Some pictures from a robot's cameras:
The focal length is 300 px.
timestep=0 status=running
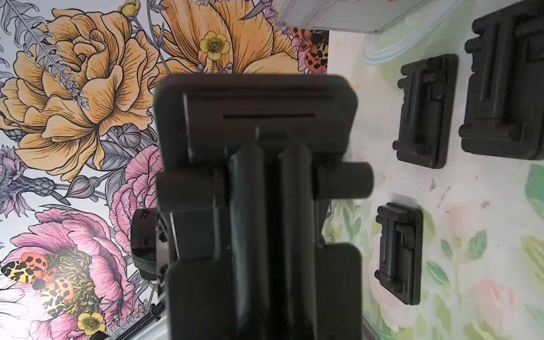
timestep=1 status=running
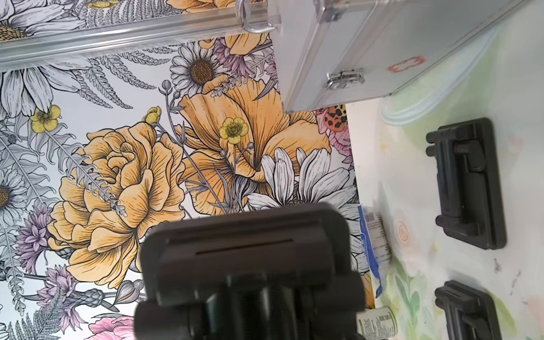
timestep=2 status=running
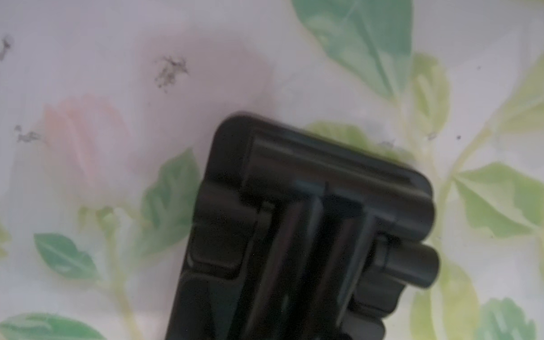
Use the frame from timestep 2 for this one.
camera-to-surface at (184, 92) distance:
9.0 cm
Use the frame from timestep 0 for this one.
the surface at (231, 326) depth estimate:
8.7 cm
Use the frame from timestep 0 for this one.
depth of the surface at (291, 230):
8.0 cm
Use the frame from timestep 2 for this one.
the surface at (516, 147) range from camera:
9.9 cm
